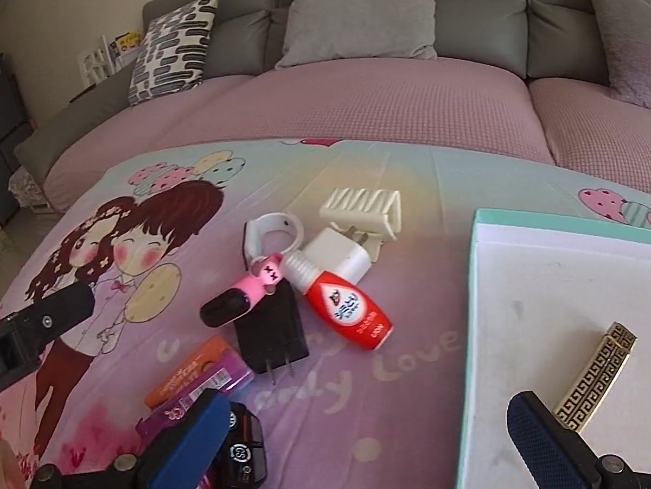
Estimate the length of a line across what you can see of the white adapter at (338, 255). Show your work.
Real size ≈ 4.3 cm
Edge pixels: (312, 240), (366, 272)
Size in the image = √((366 − 312)² + (272 − 240)²) = 63 px
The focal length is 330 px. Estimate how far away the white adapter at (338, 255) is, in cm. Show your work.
Distance = focal length × real size / size in the image = 330 × 4.3 / 63 = 22.5 cm
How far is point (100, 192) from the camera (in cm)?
39.3
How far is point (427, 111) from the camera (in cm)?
42.0
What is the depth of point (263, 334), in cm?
19.0
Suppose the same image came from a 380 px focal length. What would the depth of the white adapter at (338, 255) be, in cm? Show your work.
Distance = focal length × real size / size in the image = 380 × 4.3 / 63 = 25.9 cm
